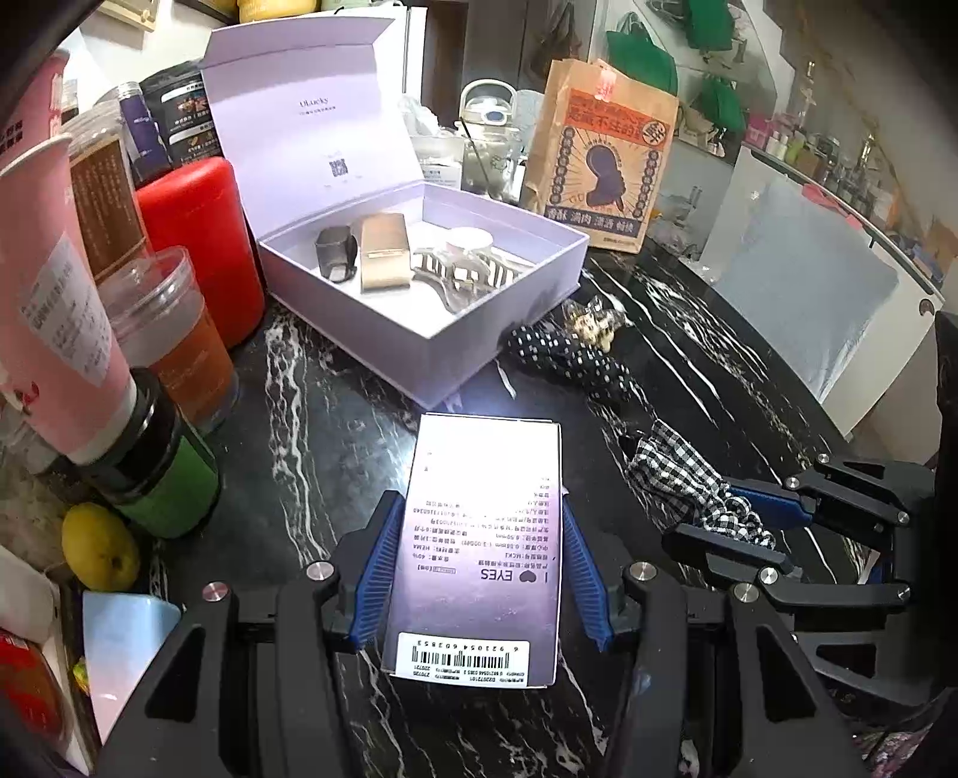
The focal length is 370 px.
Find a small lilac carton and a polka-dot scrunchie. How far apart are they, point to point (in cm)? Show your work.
Small lilac carton: pixel (477, 584), depth: about 9.9 cm
Polka-dot scrunchie: pixel (554, 352), depth: about 25.5 cm
Gap across the image: about 10.5 cm
Depth gap = 25.5 - 9.9 = 15.6 cm
Distance = sqrt(gap across the image^2 + depth gap^2) = sqrt(10.5^2 + 15.6^2) = 18.8 cm
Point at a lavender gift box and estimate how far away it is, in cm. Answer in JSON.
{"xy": [317, 152], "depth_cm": 28.3}
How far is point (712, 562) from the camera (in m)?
0.106
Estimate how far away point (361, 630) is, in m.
0.068
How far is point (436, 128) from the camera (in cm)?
44.7
